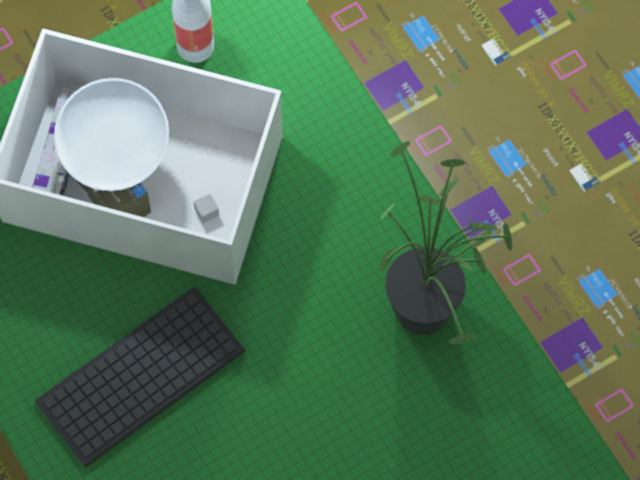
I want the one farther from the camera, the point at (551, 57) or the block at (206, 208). The point at (551, 57).
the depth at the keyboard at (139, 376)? 3.41 m.
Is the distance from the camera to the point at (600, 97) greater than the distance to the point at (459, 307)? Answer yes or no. Yes.
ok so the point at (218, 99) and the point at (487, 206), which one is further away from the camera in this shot The point at (487, 206).
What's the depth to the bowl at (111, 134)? 3.46 m.
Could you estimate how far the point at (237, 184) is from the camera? 3.54 m.
